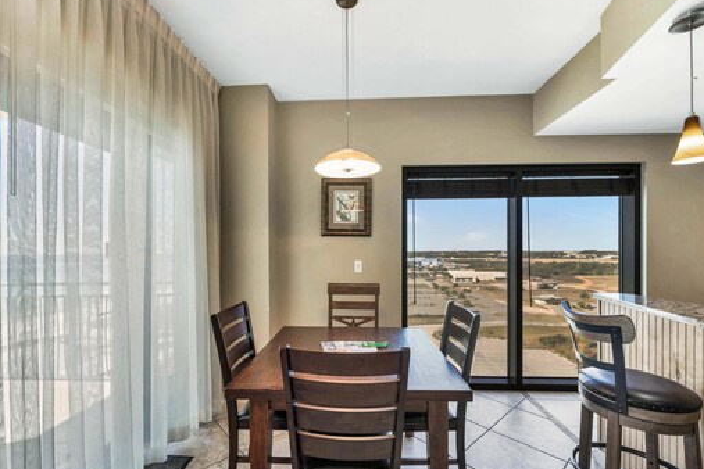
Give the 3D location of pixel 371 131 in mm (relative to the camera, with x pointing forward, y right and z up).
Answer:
(3387, 185, 980)

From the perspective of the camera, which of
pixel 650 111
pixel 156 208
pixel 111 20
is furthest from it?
pixel 650 111

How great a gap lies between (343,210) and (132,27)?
1.99m

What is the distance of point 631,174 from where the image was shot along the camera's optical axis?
327cm

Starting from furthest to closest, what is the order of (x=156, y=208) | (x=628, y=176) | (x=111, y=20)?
(x=628, y=176) > (x=156, y=208) > (x=111, y=20)

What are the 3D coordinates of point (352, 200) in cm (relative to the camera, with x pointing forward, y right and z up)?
(334, 0, 31)

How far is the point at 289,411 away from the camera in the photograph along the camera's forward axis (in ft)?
4.11

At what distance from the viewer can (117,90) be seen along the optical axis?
185 centimetres

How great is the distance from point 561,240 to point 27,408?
3.90 m

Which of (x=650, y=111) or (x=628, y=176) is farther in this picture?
(x=628, y=176)

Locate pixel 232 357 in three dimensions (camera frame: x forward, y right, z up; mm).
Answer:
(1864, -654, -678)

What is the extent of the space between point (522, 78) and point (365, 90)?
132cm

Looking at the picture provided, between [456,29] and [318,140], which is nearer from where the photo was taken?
[456,29]

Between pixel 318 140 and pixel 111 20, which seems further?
pixel 318 140

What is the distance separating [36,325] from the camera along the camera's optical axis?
1348 millimetres

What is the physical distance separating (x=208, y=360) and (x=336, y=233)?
1.54 m

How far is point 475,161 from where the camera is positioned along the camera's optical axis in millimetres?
3322

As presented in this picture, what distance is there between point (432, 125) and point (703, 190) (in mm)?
2492

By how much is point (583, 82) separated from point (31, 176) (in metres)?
3.22

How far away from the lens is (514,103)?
10.9 ft

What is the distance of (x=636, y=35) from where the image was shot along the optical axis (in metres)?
1.81

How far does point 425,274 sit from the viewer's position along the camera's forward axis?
3.42 m

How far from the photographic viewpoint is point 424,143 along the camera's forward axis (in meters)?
3.37
